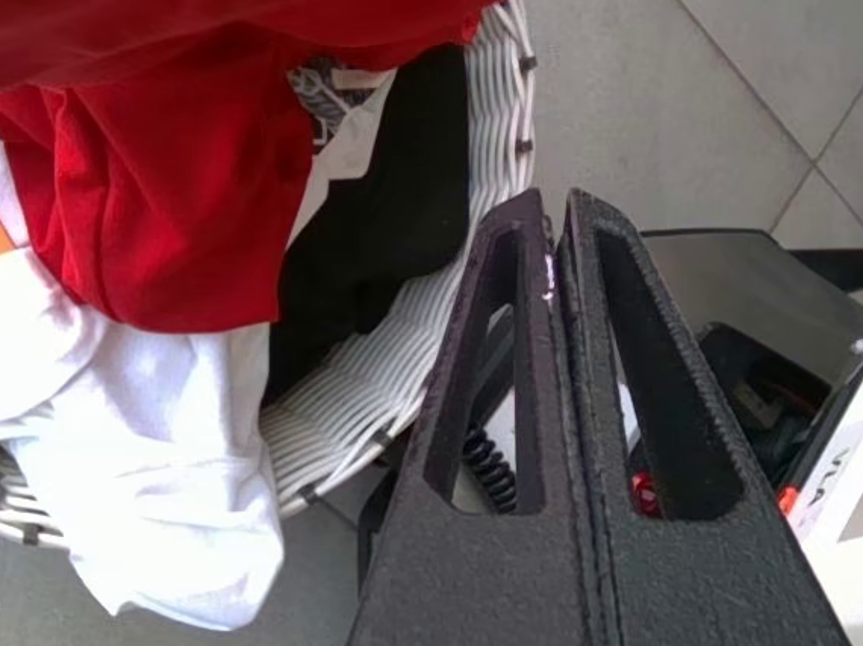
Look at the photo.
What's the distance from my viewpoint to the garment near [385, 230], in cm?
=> 48.4 cm from the camera.
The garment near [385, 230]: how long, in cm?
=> About 18.2 cm, I think.
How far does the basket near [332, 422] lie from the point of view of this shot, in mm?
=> The basket near [332, 422] sits about 502 mm away.
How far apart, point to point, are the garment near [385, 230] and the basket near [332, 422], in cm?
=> It comes to 10.3 cm.
